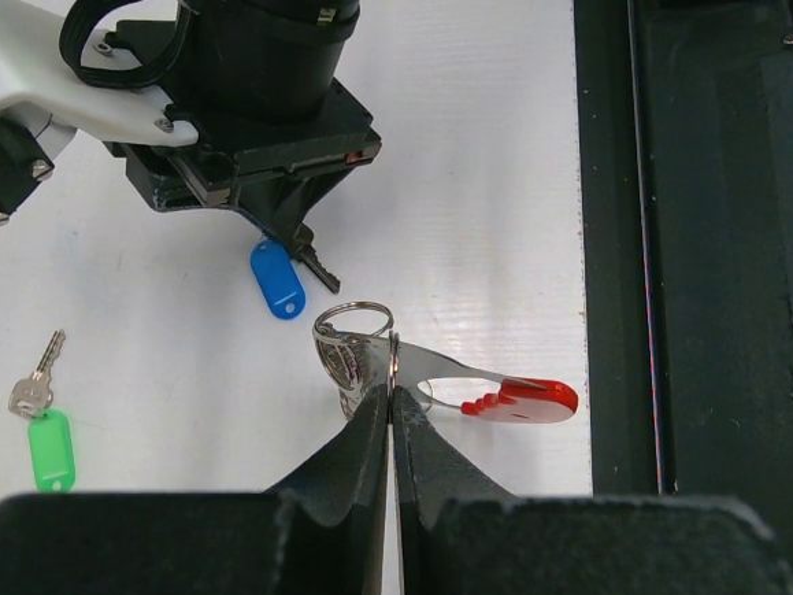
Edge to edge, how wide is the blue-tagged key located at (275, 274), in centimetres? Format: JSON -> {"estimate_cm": 2.1}
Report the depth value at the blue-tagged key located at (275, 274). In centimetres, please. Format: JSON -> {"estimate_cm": 29.9}
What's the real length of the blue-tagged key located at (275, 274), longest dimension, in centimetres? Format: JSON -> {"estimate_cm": 4.7}
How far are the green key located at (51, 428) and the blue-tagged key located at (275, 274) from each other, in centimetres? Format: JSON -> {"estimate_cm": 15.1}
